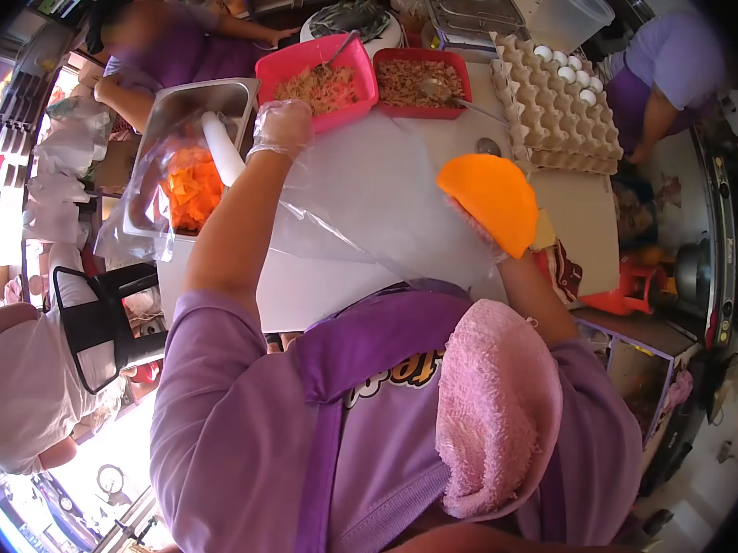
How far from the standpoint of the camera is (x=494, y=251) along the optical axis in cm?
42.5

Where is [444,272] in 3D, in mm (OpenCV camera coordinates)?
(137, -7, 506)

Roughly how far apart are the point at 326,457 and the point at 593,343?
1529mm

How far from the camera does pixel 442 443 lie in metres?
0.12

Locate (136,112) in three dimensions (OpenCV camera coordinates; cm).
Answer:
(-58.7, -42.6, 44.1)

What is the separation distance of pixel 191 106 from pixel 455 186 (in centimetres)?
59.1

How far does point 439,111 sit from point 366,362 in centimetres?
52.1

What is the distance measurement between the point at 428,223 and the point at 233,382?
44.1 cm

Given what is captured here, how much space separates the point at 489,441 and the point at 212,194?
1.674 ft

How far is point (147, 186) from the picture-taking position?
1.268 feet

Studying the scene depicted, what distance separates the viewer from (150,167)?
1.225ft

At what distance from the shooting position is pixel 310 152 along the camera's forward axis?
0.49m

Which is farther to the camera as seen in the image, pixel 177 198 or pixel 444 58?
pixel 444 58

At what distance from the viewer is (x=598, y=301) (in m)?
0.89

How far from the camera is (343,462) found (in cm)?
14.2

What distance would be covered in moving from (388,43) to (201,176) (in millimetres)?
562

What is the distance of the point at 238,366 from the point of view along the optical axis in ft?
0.71

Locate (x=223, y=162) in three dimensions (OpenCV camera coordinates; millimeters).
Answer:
(-215, -172, 357)

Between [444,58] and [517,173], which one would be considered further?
[444,58]

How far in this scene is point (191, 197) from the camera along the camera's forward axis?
0.41 meters
